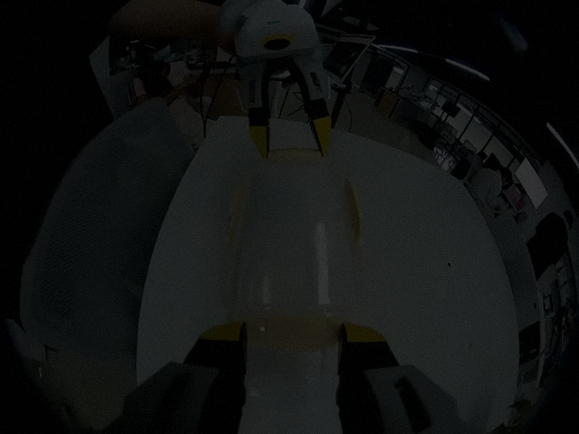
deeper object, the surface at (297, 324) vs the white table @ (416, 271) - The white table @ (416, 271).
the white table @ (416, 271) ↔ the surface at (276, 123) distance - 0.542m.
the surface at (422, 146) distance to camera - 2.983m.
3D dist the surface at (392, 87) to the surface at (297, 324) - 6.187m.
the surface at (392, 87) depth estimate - 3.653m.
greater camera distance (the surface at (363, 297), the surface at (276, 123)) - The surface at (276, 123).
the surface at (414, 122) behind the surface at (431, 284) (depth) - 2.937m.
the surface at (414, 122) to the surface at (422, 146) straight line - 0.868m.
